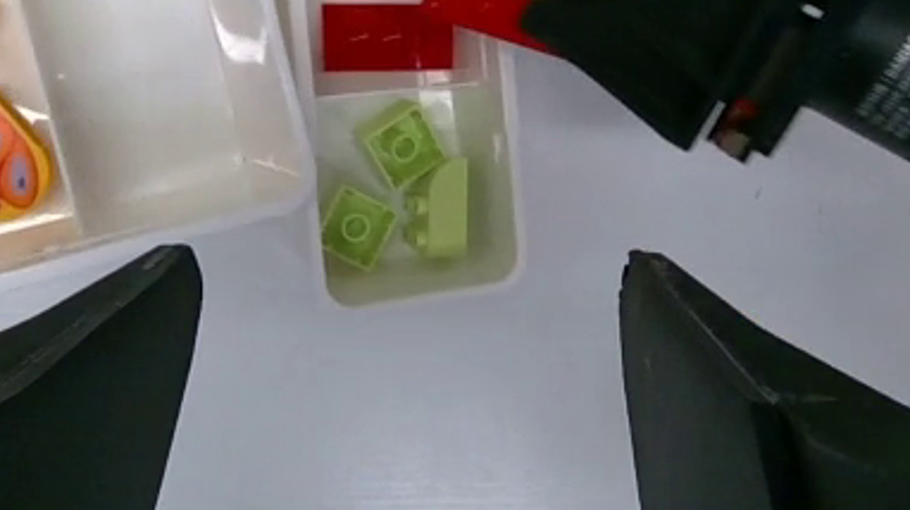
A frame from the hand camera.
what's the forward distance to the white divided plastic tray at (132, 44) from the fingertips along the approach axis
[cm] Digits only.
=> 23.2
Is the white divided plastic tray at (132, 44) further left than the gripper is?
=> yes
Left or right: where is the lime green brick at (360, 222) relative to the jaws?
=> left
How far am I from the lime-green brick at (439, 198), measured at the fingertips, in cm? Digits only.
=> 29.7
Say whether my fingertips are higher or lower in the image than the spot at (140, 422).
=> higher
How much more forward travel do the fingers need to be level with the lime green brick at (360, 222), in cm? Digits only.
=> 18.1
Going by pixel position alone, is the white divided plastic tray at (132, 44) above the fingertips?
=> yes
